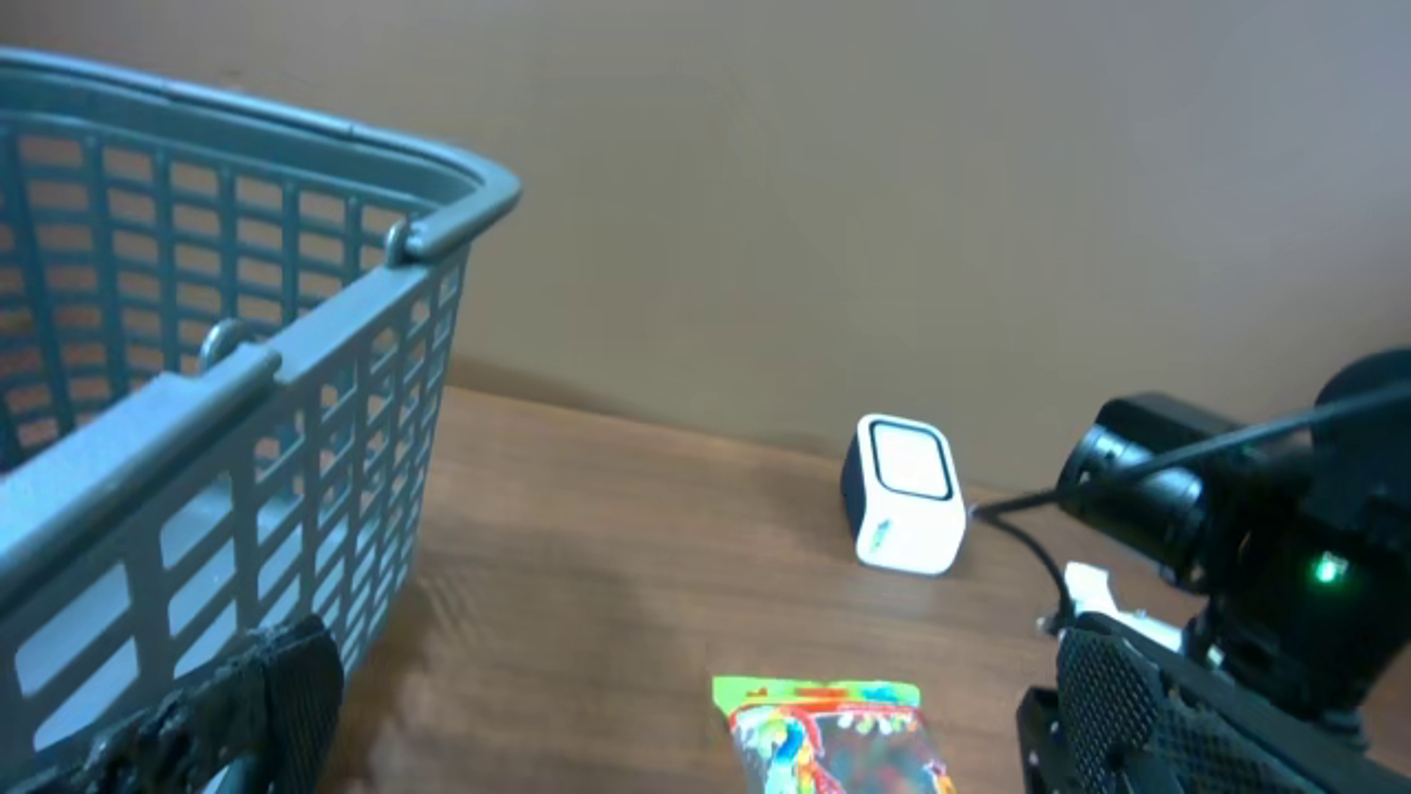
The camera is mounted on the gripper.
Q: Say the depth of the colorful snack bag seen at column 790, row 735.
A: 40.2cm
